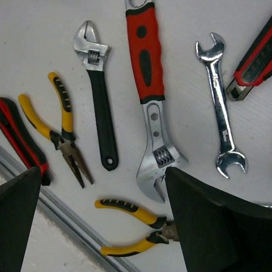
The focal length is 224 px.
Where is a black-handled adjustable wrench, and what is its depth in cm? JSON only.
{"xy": [101, 108], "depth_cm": 28.3}
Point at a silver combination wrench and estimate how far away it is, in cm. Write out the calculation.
Pixel: (221, 113)
Edge pixels: (209, 49), (231, 164)
Size in the image = sqrt((231 - 209)^2 + (164 - 49)^2) = 117 px
Real size ≈ 12.7 cm
Distance = focal length * real size / size in the image = 224 * 12.7 / 117 = 24.3 cm
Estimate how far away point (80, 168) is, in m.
0.306
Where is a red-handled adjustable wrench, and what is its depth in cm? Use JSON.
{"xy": [147, 68], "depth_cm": 24.9}
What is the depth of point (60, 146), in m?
0.311
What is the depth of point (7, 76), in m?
0.337
